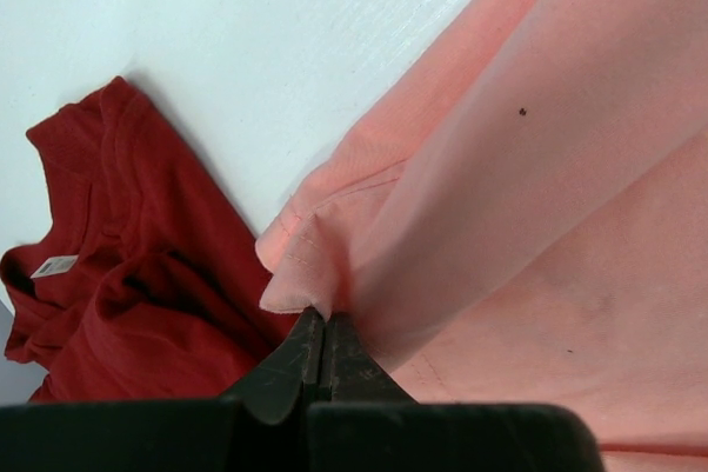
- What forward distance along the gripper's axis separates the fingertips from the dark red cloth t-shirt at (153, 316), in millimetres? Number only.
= 20
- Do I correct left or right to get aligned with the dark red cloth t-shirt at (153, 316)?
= left
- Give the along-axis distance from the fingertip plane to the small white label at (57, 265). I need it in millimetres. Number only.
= 83
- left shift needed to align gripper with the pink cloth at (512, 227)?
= no
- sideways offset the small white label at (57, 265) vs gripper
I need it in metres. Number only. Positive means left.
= 0.163
